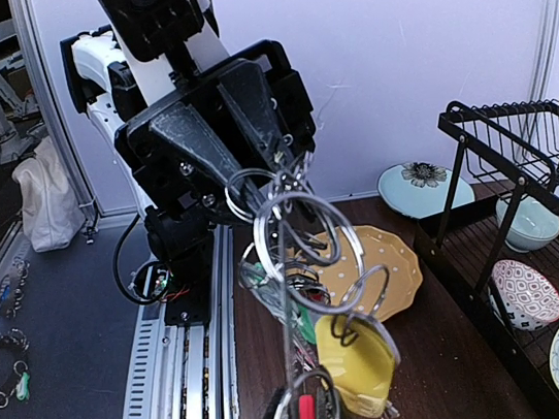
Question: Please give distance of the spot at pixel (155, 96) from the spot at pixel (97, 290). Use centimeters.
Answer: 49.7

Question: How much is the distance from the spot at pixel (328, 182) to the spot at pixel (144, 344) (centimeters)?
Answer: 47.2

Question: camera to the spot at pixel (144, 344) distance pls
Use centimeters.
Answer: 46.0

